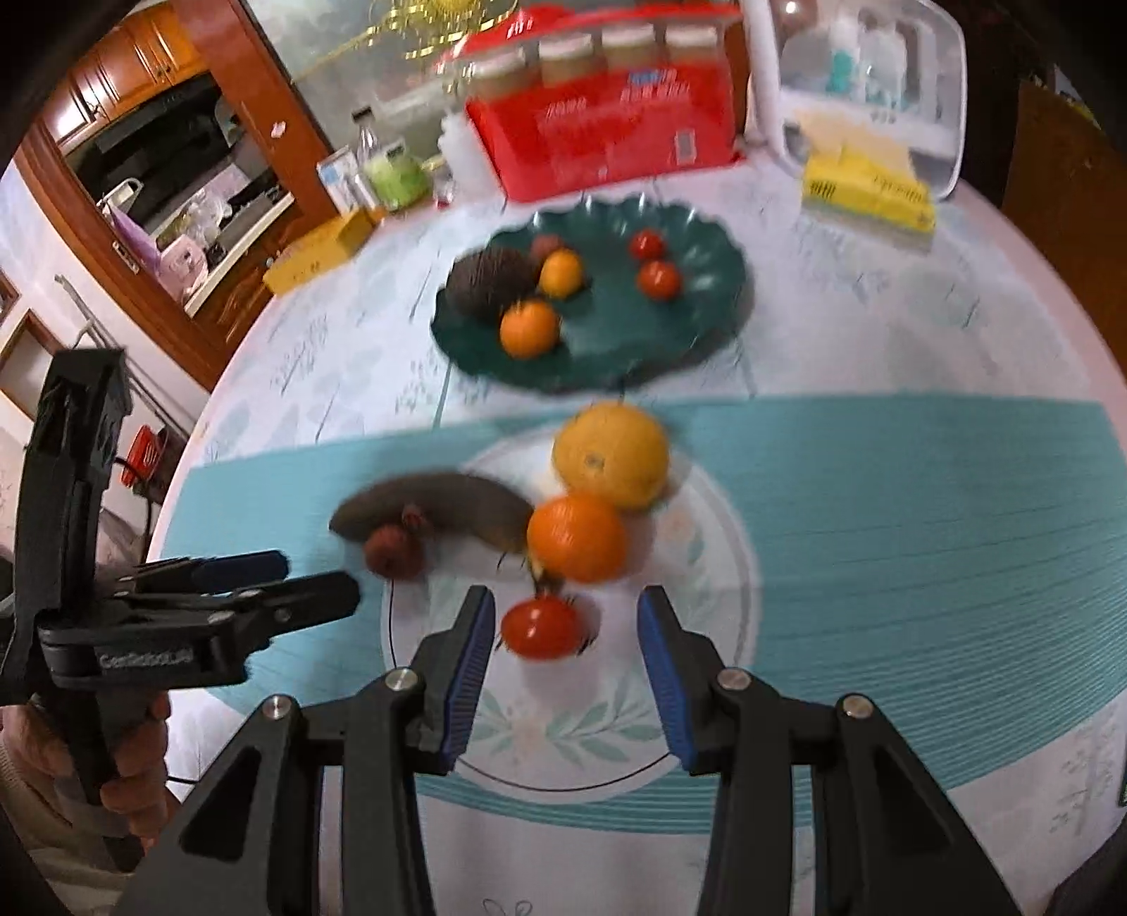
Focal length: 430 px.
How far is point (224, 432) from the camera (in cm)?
39.4
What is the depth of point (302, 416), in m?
0.346
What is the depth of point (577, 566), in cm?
18.0
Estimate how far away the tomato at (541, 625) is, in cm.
18.5
